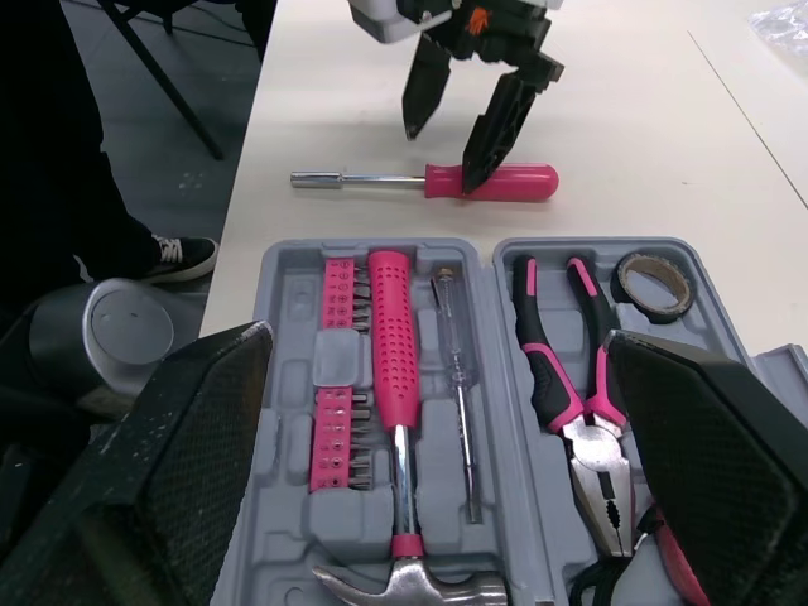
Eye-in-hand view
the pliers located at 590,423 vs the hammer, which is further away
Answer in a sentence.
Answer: From the camera's viewpoint, the farther of the pliers located at 590,423 and the hammer is the pliers.
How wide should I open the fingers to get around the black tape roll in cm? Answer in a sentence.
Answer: The real width of the black tape roll is roughly 4.4 cm.
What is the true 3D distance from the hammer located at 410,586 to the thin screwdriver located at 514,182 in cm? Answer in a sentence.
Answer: Measured in 3D, the distance from the hammer located at 410,586 to the thin screwdriver located at 514,182 is 23.9 cm.
